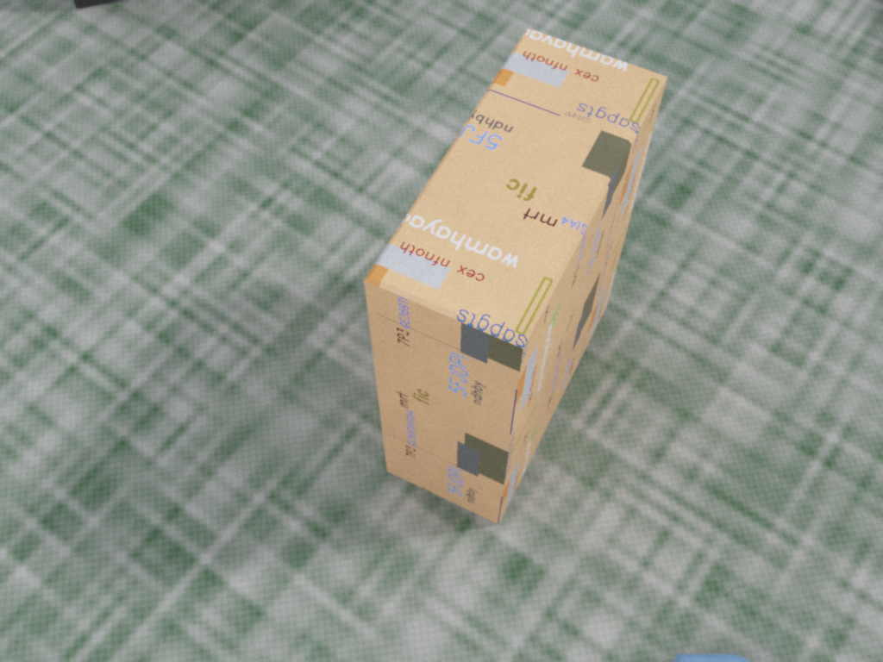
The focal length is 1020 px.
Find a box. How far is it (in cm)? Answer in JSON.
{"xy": [507, 268], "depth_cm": 18.1}
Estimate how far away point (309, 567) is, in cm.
24.4
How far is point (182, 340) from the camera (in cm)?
27.6
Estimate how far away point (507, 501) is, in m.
0.25
